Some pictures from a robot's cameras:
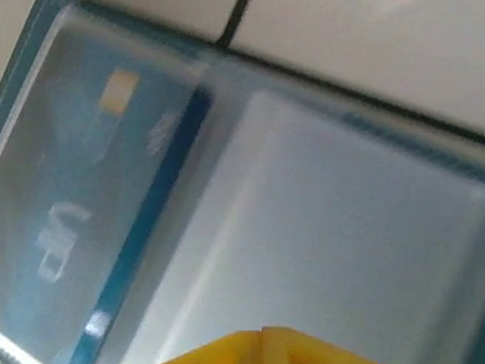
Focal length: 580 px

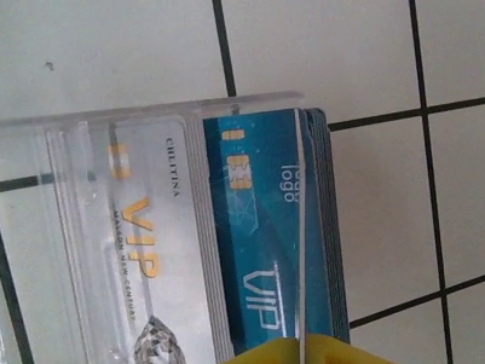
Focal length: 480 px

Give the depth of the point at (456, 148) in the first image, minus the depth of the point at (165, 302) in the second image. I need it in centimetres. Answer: -2.1 centimeters.
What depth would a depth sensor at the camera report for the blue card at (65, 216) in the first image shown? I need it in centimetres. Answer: ~15.9 centimeters.
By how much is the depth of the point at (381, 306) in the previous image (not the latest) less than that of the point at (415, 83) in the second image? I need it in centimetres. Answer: 10.4 centimeters.
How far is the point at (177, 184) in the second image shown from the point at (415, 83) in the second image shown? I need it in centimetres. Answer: ~14.7 centimeters.
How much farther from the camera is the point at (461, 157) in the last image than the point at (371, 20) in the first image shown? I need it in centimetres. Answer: 10.0 centimeters.
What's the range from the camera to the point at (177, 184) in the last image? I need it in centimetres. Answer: ~14.8 centimeters.
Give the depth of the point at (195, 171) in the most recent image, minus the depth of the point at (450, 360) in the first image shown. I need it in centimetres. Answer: 2.1 centimeters.
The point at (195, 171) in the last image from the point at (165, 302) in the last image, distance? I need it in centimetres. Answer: ~4.6 centimeters.
